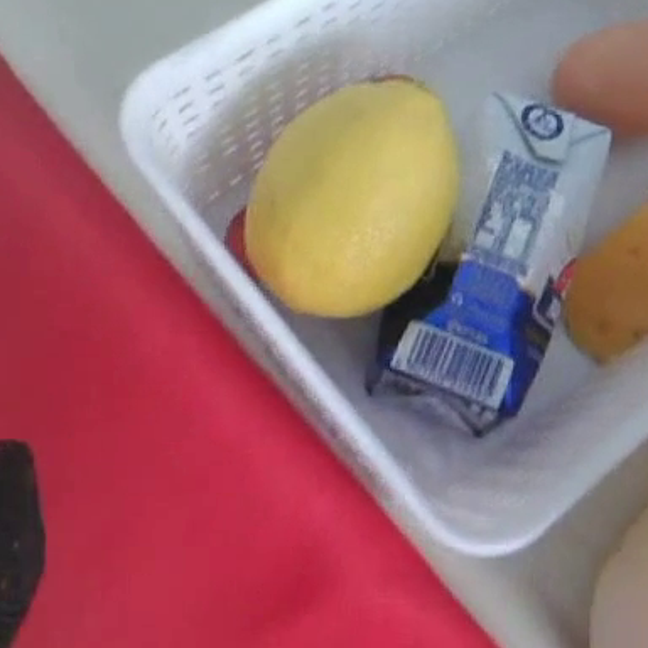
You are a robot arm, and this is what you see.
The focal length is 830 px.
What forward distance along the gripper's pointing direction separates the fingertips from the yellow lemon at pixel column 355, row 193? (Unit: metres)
0.109 metres.
